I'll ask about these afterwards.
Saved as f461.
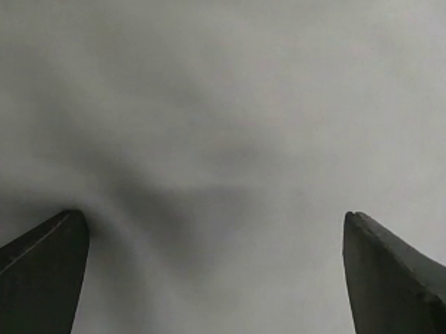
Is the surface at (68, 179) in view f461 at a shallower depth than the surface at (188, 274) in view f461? yes
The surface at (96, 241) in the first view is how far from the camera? Estimated at 157mm.
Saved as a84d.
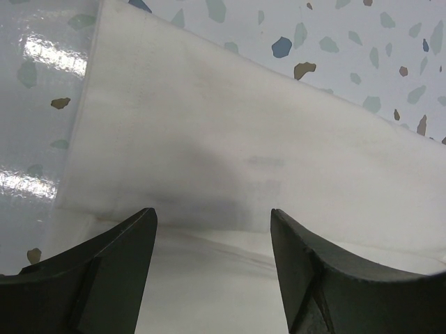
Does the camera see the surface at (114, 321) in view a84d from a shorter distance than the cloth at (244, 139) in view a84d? yes
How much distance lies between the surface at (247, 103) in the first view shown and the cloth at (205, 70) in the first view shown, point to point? The distance is about 17mm.
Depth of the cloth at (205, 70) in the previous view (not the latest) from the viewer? Roughly 159mm from the viewpoint.
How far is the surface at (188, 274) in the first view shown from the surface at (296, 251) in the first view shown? ~39mm
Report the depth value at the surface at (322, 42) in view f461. Depth: 174mm.
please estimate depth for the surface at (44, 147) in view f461 I'd estimate 145mm.
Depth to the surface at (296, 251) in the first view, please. I'd say 189mm.
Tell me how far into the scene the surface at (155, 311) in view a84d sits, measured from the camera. About 170mm.
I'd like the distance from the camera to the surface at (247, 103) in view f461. Close to 167mm.
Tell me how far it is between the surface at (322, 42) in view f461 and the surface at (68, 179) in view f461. approx 87mm
